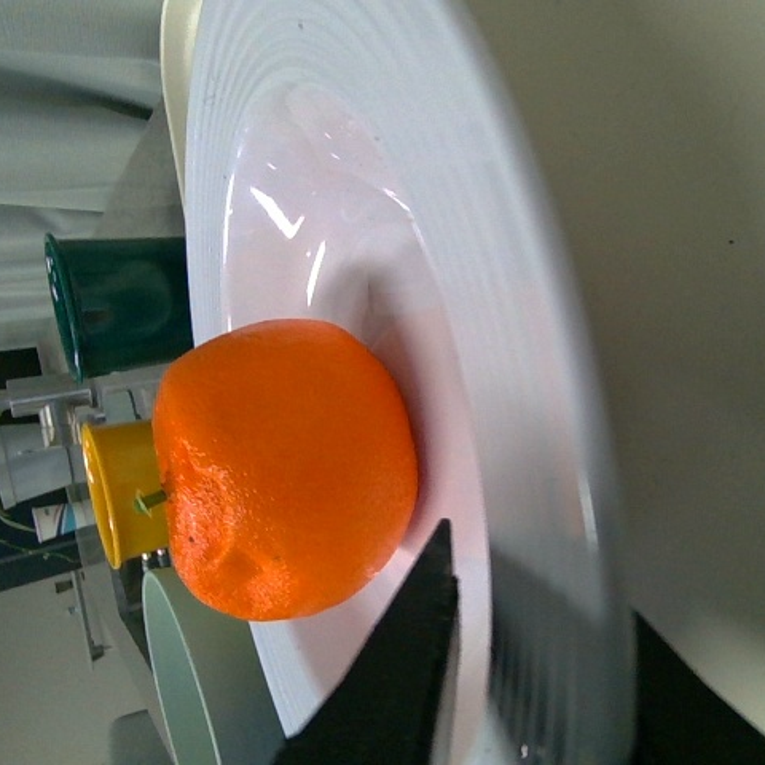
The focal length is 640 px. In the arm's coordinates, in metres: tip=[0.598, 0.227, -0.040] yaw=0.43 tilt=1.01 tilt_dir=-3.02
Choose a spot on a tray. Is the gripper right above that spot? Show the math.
Tray: at (746, 241)
Spot straight below the gripper: (588, 497)
Offset right in the picture: about 0.024 m
Offset up in the picture: about 0.046 m
Picture right, in the arm's axes = (cos(yaw), sin(yaw)) = (cos(0.43), sin(0.43)) = (0.909, 0.417)
Picture up, in the arm's axes = (-sin(yaw), cos(yaw)) = (-0.417, 0.909)
Move = offset right * picture right + offset up * picture up = 0.024 * (0.909, 0.417) + 0.046 * (-0.417, 0.909) = (0.003, 0.052) m
New position = tip + move = (0.598, 0.227) + (0.003, 0.052) = (0.601, 0.279) m
Length of the move = sqrt(0.003^2 + 0.052^2) = 0.052 m
Lined up (within 0.02 m)? 0.052 >= 0.02, so no
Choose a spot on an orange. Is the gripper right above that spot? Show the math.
Orange: at (286, 469)
Spot straight below the gripper: (588, 497)
Offset right in the picture: about -0.046 m
Offset up in the picture: about -0.003 m
Picture right, in the arm's axes = (cos(yaw), sin(yaw)) = (cos(0.43), sin(0.43)) = (0.909, 0.417)
Picture up, in the arm's axes = (-sin(yaw), cos(yaw)) = (-0.417, 0.909)
Move = offset right * picture right + offset up * picture up = -0.046 * (0.909, 0.417) + (-0.003) * (-0.417, 0.909) = (-0.041, -0.022) m
New position = tip + move = (0.598, 0.227) + (-0.041, -0.022) = (0.557, 0.205) m
Length of the move = sqrt((-0.041)^2 + (-0.022)^2) = 0.047 m
Lined up (within 0.02 m)? 0.047 >= 0.02, so no
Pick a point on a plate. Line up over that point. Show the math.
Plate: at (378, 206)
Spot straight below the gripper: (588, 497)
Offset right in the picture: about -0.064 m
Offset up in the picture: about 0.050 m
Picture right, in the arm's axes = (cos(yaw), sin(yaw)) = (cos(0.43), sin(0.43)) = (0.909, 0.417)
Picture up, in the arm's axes = (-sin(yaw), cos(yaw)) = (-0.417, 0.909)
Move = offset right * picture right + offset up * picture up = -0.064 * (0.909, 0.417) + 0.050 * (-0.417, 0.909) = (-0.079, 0.019) m
New position = tip + move = (0.598, 0.227) + (-0.079, 0.019) = (0.519, 0.246) m
Length of the move = sqrt((-0.079)^2 + 0.019^2) = 0.081 m
Lined up before the move (within 0.02 m)? 0.081 >= 0.02, so no
